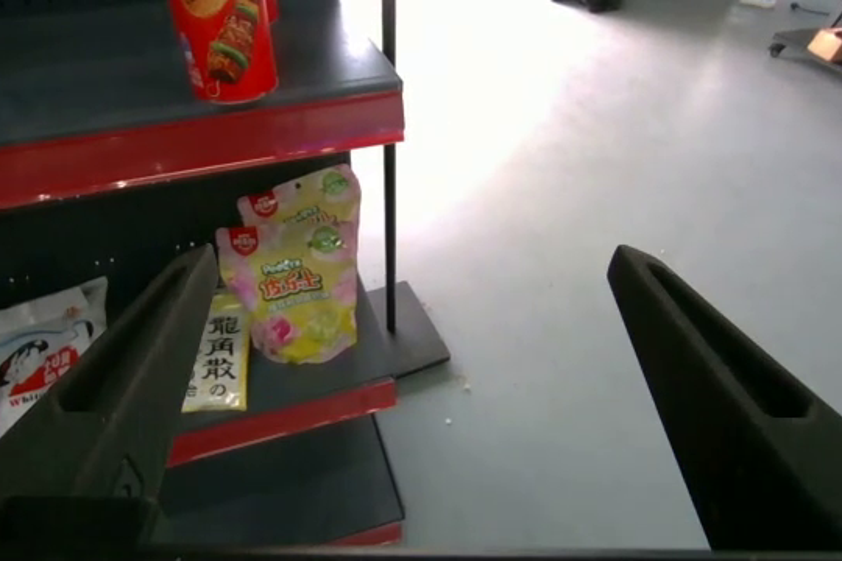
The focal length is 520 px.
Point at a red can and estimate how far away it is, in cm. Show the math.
Location: (225, 36)
Edge pixels: (184, 53), (270, 44)
Size in the image = √((270 − 184)² + (53 − 44)²) = 86 px
Real size ≈ 6.0 cm
Depth = focal length × real size / size in the image = 520 × 6.0 / 86 = 36.3 cm
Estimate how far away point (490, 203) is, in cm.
181.2
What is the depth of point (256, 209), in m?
0.664
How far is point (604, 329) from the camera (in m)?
1.444
